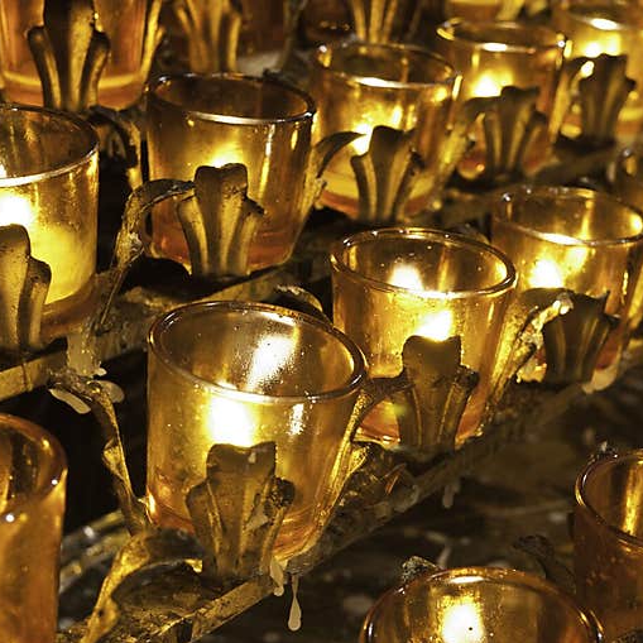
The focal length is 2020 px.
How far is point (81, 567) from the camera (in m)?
0.703
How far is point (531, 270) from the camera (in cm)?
59.0
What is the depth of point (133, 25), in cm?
61.0
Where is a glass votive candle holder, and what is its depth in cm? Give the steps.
Position in the image: (252, 407)
Opposite edges: (150, 331), (345, 475)
Apparent span = sqrt((345 - 150)^2 + (475 - 331)^2) = 242 px
Actual span ≈ 5.9 cm
Distance from the camera = focal length * actual span / apparent span = 2020 * 5.9 / 242 = 49.2 cm
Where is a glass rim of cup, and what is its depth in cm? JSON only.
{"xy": [486, 576], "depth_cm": 48.3}
